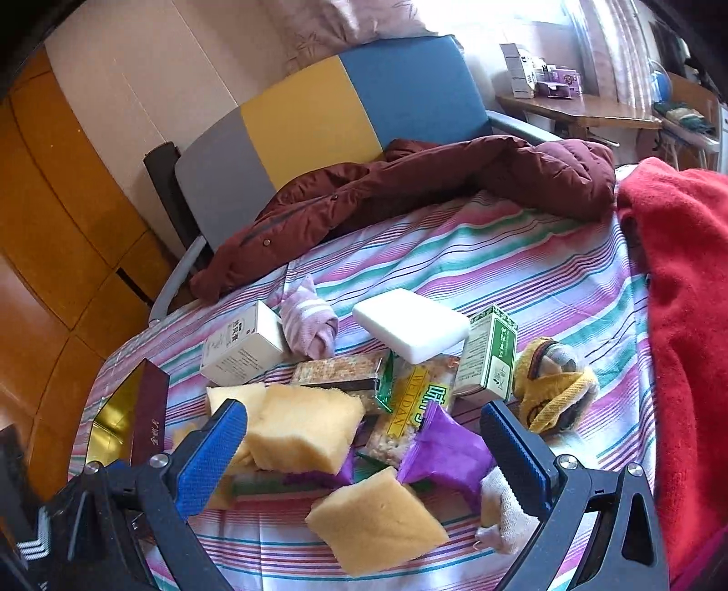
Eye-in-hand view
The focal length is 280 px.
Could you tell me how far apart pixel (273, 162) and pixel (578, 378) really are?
0.958 meters
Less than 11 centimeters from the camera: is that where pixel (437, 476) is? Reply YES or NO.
NO
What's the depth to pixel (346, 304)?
0.317 meters
